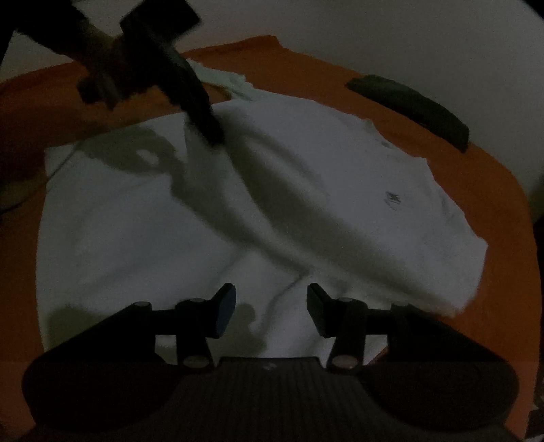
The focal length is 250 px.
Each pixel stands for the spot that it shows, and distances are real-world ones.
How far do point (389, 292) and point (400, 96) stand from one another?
820 millimetres

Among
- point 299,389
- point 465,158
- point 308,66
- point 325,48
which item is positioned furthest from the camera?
point 325,48

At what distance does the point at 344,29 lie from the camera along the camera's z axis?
1.057 m

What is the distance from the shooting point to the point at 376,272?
216 millimetres

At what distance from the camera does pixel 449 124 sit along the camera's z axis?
2.198 ft

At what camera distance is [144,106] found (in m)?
0.397

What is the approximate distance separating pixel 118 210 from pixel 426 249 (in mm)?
331

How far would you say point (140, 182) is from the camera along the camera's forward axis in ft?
0.826

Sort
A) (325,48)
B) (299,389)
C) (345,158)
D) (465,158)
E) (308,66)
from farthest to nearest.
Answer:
1. (325,48)
2. (308,66)
3. (465,158)
4. (345,158)
5. (299,389)

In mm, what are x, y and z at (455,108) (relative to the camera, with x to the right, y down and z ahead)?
(933, -633, 937)

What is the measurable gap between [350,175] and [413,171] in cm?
15.1

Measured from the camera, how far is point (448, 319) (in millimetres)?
205

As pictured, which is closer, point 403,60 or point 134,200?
point 134,200

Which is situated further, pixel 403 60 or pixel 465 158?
pixel 403 60

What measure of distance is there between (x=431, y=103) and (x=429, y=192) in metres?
0.662

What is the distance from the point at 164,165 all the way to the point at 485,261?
1.473ft

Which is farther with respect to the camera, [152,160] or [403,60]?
[403,60]

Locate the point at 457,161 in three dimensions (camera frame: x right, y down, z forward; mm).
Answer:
(458, -176, 491)

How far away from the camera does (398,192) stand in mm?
307

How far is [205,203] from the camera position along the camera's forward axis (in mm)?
246

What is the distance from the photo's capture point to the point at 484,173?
0.493 m

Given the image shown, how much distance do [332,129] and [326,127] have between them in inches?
0.51

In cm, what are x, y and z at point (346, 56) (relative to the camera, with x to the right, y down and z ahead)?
(42.1, -100.7, 115.5)
